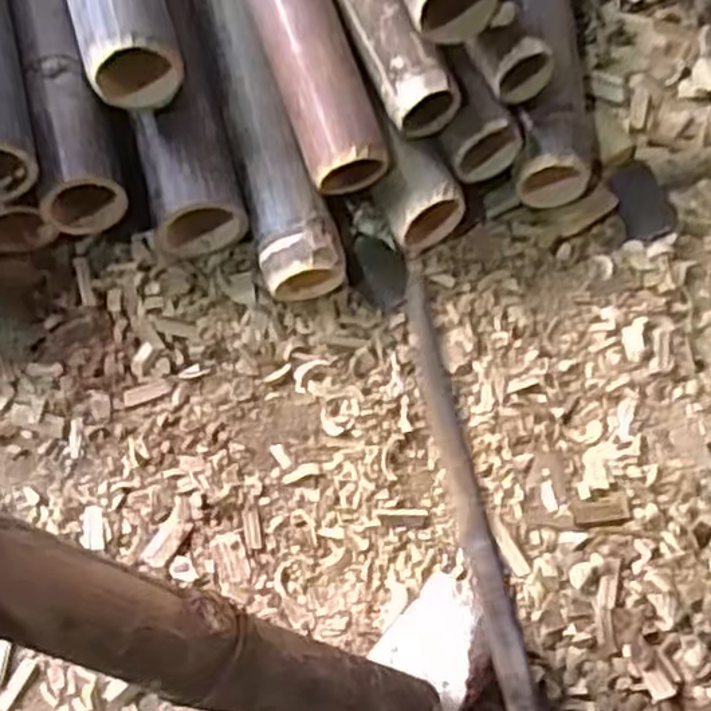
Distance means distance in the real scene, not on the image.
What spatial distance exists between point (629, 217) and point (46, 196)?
1.450ft

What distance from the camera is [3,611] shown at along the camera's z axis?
355mm

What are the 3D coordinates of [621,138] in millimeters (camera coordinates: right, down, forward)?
(213, -171, 745)

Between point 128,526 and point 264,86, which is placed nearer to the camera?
point 128,526

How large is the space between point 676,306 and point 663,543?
185mm

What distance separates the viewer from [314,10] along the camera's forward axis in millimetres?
650

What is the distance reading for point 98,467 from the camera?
2.019 ft

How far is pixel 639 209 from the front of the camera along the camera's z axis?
2.354 feet

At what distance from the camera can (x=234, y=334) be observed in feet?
2.15

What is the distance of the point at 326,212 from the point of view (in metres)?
0.65

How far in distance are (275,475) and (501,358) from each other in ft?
0.63

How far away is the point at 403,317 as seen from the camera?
0.68m

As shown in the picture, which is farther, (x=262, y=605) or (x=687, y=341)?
(x=687, y=341)

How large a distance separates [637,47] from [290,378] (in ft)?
1.37

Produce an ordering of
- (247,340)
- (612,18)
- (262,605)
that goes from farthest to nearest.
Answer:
(612,18), (247,340), (262,605)

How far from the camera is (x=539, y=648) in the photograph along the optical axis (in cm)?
58.0

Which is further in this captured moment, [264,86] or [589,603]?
[264,86]

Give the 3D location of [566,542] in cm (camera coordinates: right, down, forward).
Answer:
(14.7, 13.1, 60.8)

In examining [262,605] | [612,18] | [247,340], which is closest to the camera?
[262,605]

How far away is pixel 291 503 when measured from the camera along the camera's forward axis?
0.62 metres

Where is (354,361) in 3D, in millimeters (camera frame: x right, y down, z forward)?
(-1, 6, 658)

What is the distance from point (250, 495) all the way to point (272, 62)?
1.021 feet

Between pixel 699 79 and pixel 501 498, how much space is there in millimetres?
393
